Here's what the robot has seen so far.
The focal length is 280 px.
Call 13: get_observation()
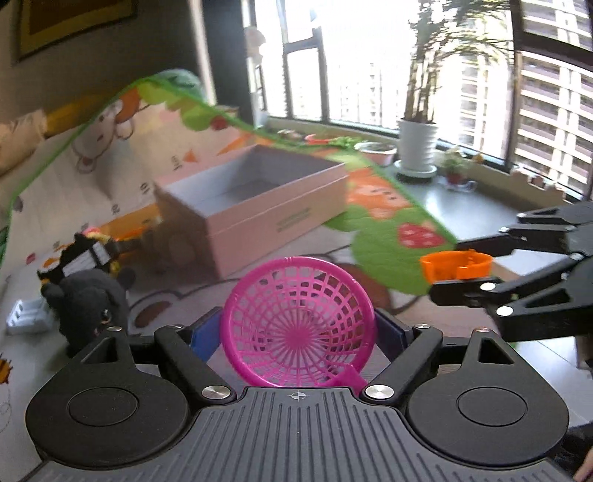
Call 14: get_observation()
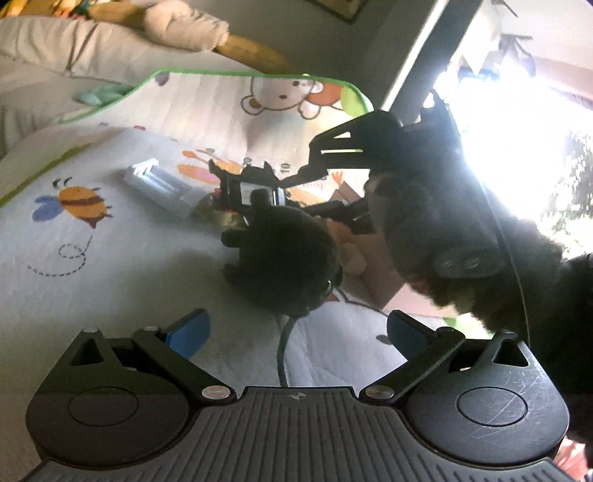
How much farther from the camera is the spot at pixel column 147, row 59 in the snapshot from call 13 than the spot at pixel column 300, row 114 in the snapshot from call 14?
14.7 in.
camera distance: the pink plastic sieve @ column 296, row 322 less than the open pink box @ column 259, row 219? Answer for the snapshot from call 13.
Yep.
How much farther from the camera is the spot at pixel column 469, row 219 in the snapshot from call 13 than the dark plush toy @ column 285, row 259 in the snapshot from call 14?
48.0 in.
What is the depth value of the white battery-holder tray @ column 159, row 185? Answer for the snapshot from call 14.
9.4 in.
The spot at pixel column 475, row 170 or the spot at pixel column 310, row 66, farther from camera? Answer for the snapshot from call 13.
The spot at pixel column 310, row 66.
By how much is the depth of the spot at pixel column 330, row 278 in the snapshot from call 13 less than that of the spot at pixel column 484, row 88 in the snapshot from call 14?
85.4 in.
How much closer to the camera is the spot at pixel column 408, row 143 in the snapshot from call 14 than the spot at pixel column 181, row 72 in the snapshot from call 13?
21.2 in.
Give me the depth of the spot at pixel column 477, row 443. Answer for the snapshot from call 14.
1.5 in.
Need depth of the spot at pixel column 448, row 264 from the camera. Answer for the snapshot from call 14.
6.3 in.
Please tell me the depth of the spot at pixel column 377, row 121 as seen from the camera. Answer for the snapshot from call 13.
97.0 in.
